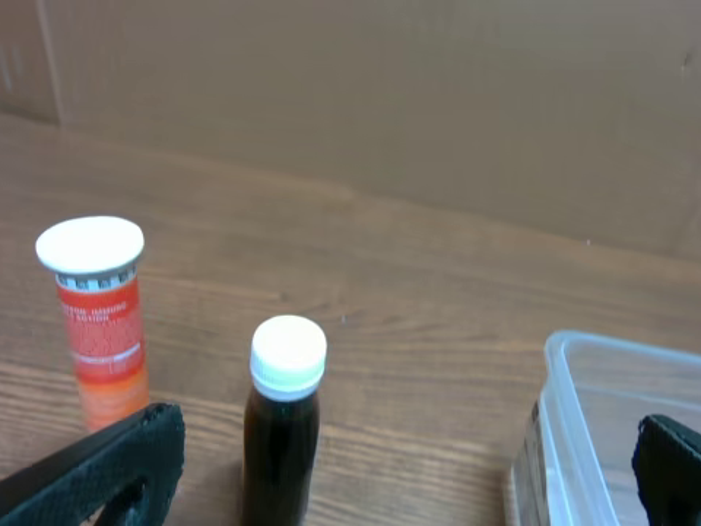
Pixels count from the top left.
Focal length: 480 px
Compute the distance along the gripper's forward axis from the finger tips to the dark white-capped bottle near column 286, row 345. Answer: 8.3 centimeters forward.
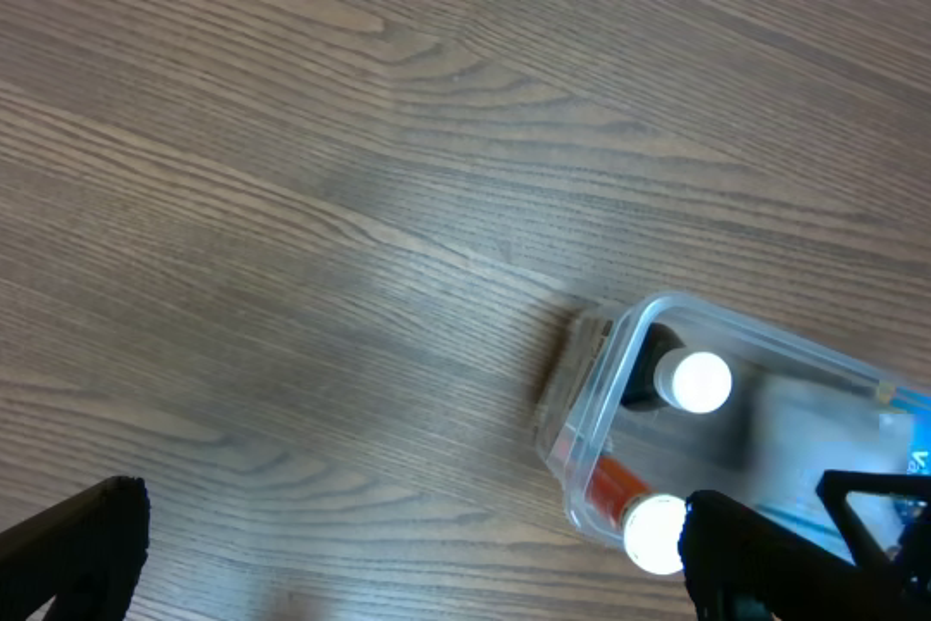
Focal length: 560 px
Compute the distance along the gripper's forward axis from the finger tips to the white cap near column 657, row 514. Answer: 10.7 centimeters forward.
